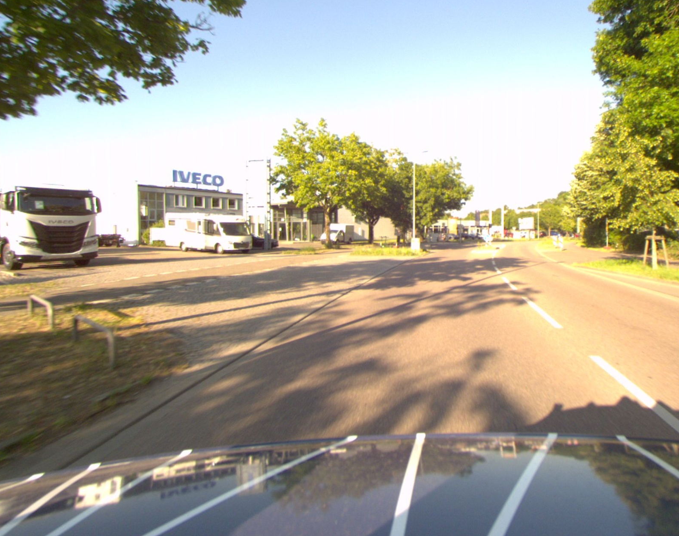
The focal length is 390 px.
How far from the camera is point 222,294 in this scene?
37.9ft

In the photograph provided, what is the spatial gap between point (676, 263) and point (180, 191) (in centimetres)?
4284

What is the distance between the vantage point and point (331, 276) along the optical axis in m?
15.7

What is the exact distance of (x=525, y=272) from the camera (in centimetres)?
1546

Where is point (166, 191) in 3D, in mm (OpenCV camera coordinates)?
(-16379, -7730, 42634)

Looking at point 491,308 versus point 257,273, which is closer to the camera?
point 491,308

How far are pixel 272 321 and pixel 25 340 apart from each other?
3.53 m

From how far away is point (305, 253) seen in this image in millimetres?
28911

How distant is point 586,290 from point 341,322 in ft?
24.7

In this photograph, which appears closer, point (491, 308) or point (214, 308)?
point (491, 308)

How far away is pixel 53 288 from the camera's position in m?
13.4

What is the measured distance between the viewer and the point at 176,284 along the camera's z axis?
44.6 feet

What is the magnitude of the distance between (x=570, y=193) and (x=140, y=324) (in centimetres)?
3458

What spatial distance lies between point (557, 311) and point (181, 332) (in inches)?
285

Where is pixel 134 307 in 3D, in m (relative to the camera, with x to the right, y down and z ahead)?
(-4.37, 0.84, 9.94)

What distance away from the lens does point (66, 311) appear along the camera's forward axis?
968cm

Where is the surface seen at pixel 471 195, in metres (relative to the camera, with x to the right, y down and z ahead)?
(21.11, -11.46, 58.60)

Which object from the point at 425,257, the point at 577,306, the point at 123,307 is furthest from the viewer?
the point at 425,257

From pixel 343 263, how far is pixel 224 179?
30.5m

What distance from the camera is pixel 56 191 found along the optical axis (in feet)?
59.9

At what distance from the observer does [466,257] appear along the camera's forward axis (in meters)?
25.4

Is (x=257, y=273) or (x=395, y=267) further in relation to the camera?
(x=395, y=267)

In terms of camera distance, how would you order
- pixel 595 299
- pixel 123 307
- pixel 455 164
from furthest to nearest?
pixel 455 164 > pixel 123 307 > pixel 595 299
